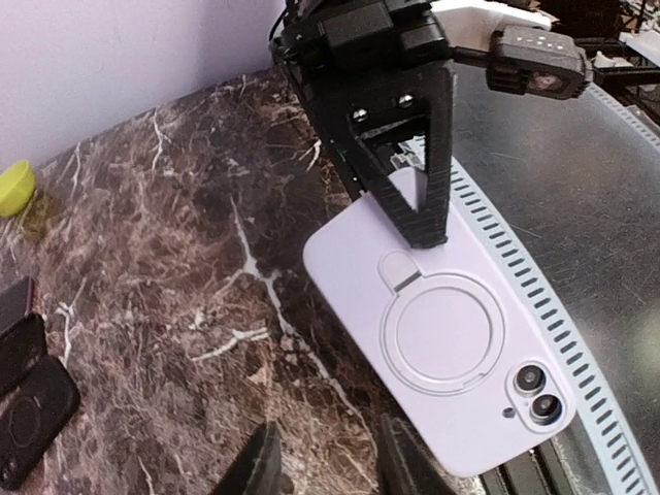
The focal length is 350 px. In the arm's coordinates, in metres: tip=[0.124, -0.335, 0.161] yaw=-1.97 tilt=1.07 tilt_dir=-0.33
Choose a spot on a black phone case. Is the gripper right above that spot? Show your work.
Black phone case: pixel (46, 401)
Where the gripper would land: (360, 459)
Offset right in the picture ≈ -0.289 m
Offset up in the picture ≈ 0.021 m
Picture right, in the arm's axes = (cos(yaw), sin(yaw)) = (cos(-1.97), sin(-1.97)) = (-0.389, -0.921)
Picture up, in the arm's axes = (-sin(yaw), cos(yaw)) = (0.921, -0.389)
Move = offset right × picture right + offset up × picture up = -0.289 × (-0.389, -0.921) + 0.021 × (0.921, -0.389) = (0.132, 0.258) m
New position = tip + move = (0.124, -0.335) + (0.132, 0.258) = (0.256, -0.077) m
Length of the move = √(0.132² + 0.258²) = 0.290 m
Lined up (within 0.02 m)? 0.290 ≥ 0.02, so no
